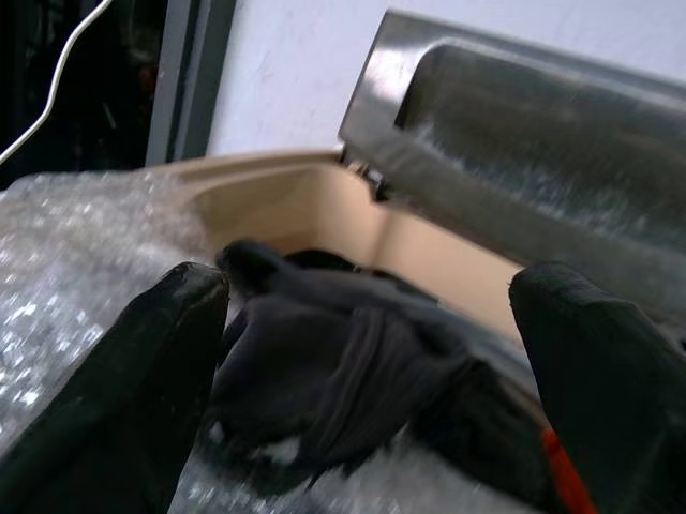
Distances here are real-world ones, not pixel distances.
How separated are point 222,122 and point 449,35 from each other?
1.608ft

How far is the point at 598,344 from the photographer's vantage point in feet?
0.23

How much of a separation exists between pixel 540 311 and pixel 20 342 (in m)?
0.17

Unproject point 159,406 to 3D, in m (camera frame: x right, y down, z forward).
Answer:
(-0.028, 0.024, 0.066)

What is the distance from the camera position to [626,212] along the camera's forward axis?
0.36 meters

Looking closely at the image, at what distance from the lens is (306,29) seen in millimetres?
651

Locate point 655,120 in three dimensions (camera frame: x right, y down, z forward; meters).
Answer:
(0.247, -0.103, 0.343)

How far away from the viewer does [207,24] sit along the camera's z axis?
0.69 m

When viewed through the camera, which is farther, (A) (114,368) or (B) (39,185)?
(B) (39,185)

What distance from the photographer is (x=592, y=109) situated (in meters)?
0.36

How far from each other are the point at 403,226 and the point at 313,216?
9.6 centimetres

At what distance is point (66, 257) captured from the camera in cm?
18.7

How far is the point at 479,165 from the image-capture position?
416 millimetres

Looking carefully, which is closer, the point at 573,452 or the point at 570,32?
the point at 573,452

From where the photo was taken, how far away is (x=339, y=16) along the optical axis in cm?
61.9

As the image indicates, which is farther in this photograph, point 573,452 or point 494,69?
point 494,69

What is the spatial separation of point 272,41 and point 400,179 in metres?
0.39

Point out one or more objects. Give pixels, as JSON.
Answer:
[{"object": "garment", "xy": [343, 376]}]
